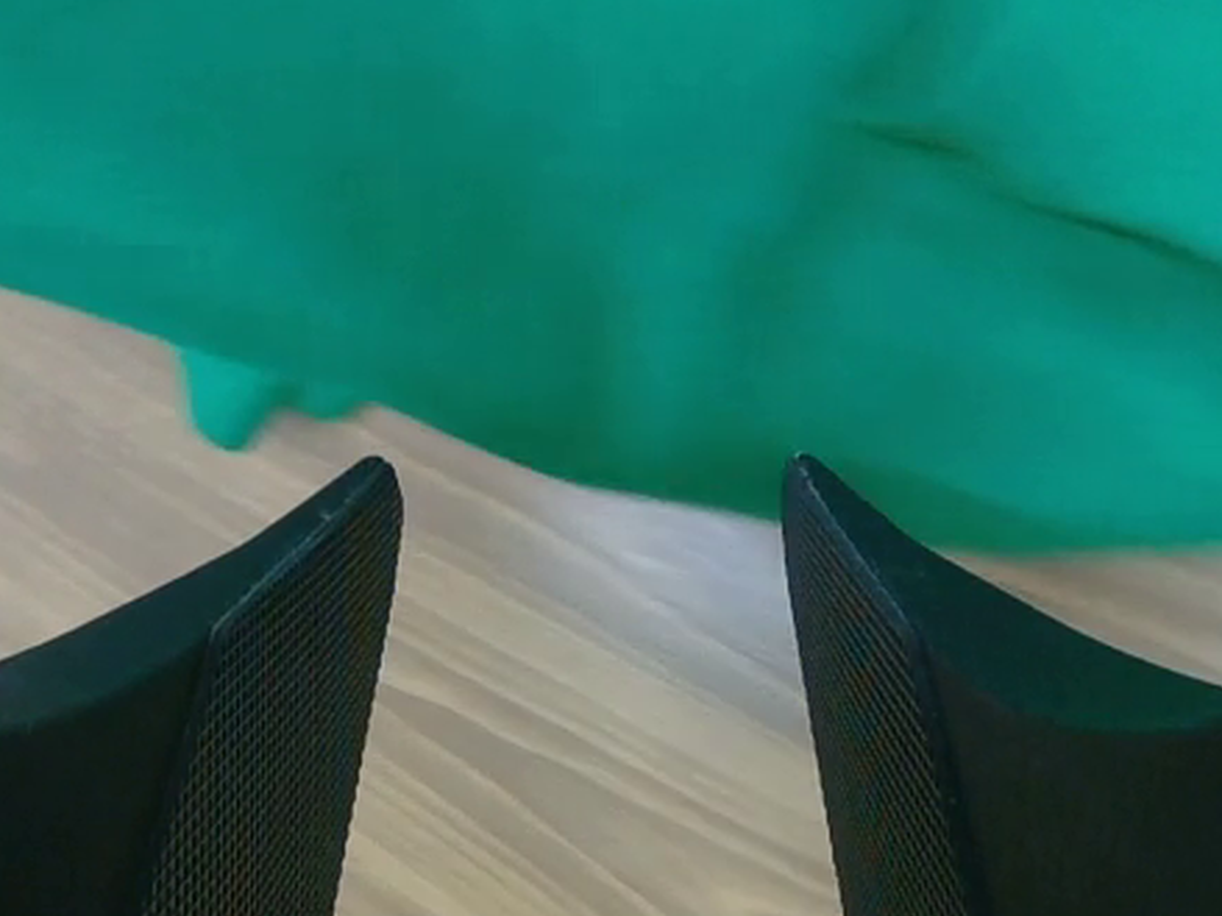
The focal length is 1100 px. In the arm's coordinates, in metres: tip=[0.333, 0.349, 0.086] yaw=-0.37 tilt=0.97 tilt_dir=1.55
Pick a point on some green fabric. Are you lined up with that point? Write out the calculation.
Green fabric: at (958, 82)
Where the gripper would land, going straight down: (739, 448)
Gap right in the image ≈ 0.041 m
Gap up in the image ≈ 0.062 m
Image right, in the arm's axes = (cos(yaw), sin(yaw)) = (cos(-0.37), sin(-0.37)) = (0.932, -0.362)
Image up, in the arm's axes = (-sin(yaw), cos(yaw)) = (0.362, 0.932)
Move = gap right × image right + gap up × image up = 0.041 × (0.932, -0.362) + 0.062 × (0.362, 0.932) = (0.061, 0.043) m
Goal = tip + move = (0.333, 0.349) + (0.061, 0.043) = (0.394, 0.392) m
Distance to move = √(0.061² + 0.043²) = 0.075 m
Lined up (within 0.02 m)? 0.075 ≥ 0.02, so no
